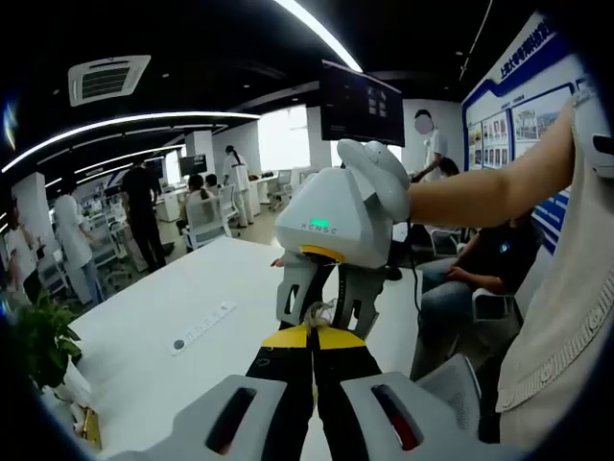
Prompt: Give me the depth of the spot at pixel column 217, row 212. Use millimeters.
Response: 2377 mm

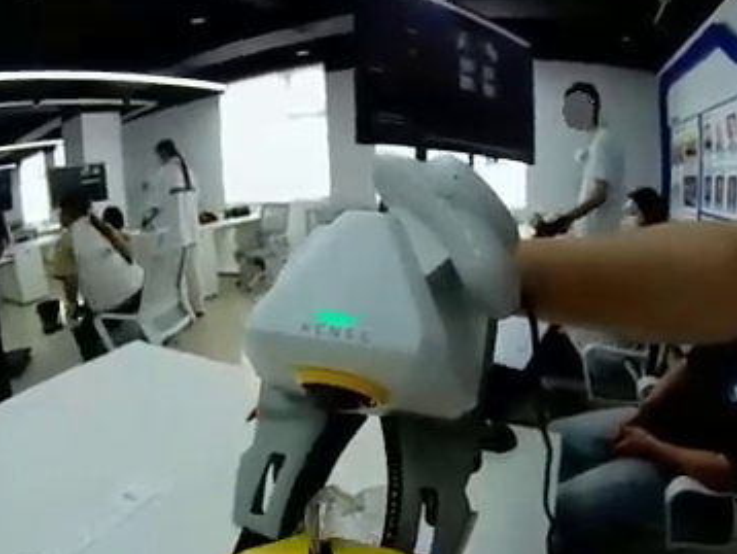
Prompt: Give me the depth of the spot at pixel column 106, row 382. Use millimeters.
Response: 942 mm

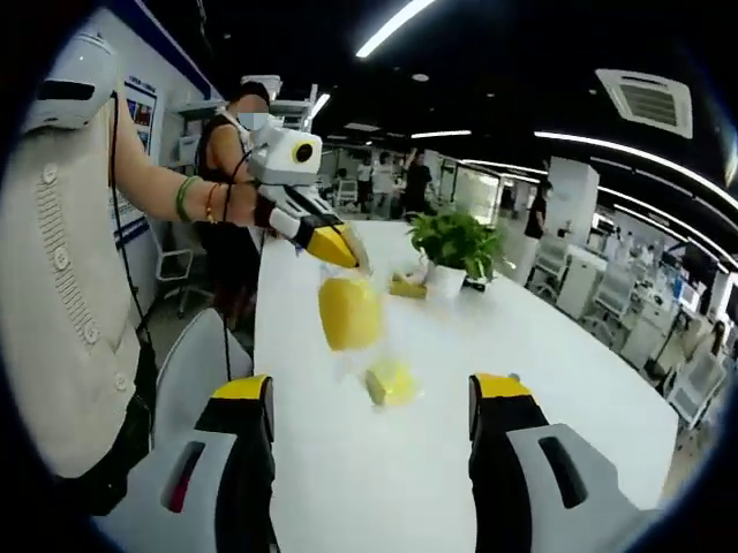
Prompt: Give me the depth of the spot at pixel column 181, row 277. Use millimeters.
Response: 1515 mm

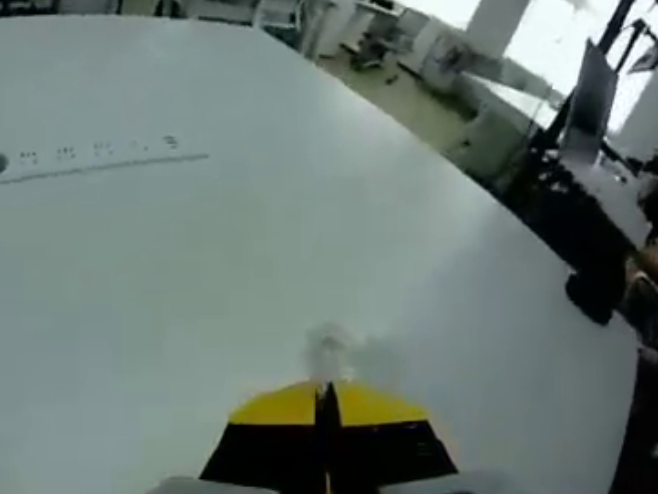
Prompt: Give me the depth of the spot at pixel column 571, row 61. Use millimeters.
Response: 3403 mm

